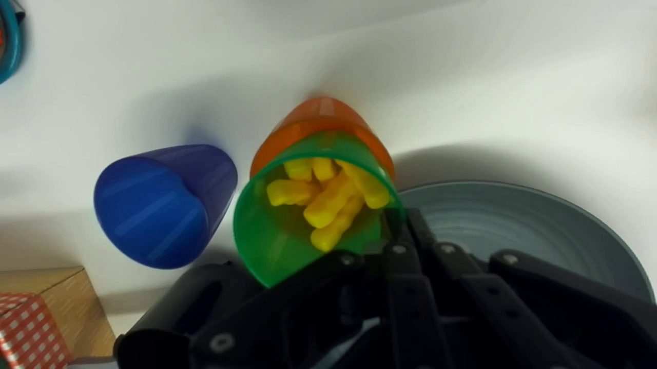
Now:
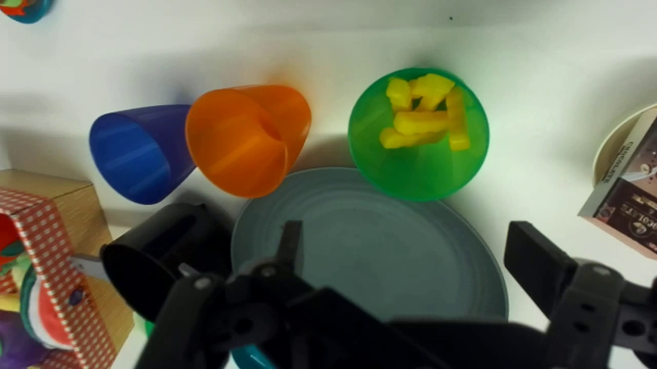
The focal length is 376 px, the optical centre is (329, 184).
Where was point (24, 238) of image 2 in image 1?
[8, 351]
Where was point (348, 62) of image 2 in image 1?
[395, 56]
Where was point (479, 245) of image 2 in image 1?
[594, 233]
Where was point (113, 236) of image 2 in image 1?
[114, 327]
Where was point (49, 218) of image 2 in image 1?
[37, 319]
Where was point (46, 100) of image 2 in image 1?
[20, 175]
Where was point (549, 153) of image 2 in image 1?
[641, 114]
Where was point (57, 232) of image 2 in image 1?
[48, 335]
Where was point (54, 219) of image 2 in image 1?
[43, 319]
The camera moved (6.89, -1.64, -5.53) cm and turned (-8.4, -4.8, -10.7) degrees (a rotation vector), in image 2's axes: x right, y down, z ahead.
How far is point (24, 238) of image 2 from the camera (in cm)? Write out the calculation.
In image 1: (8, 351)
Lens distortion: small
Corrected for the turn = (8, 351) rotated by (8.4, 4.8, 10.7) degrees = (52, 228)
Disparity in x = 52 − 24 = 28 px
Pixels from centre = 52 − 329 = -277 px
Depth = (focal length × move right − pixels from centre × move ahead) ÷ disparity = (376 × 6.89 − (-277) × (-5.53)) ÷ 28 = (2590.64 − 1531.81) ÷ 28 = 1058.83 ÷ 28 = 37.8 cm
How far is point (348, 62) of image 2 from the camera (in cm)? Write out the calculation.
In image 1: (395, 56)
Lens distortion: small
Corrected for the turn = (395, 56) rotated by (8.4, 4.8, 10.7) degrees = (463, 7)
Disparity in x = 463 − 348 = 115 px
Pixels from centre = 463 − 329 = 134 px
Depth = (focal length × move right − pixels from centre × move ahead) ÷ disparity = (376 × 6.89 − 134 × (-5.53)) ÷ 115 = (2590.64 − (-741.02)) ÷ 115 = 3331.66 ÷ 115 = 29.0 cm
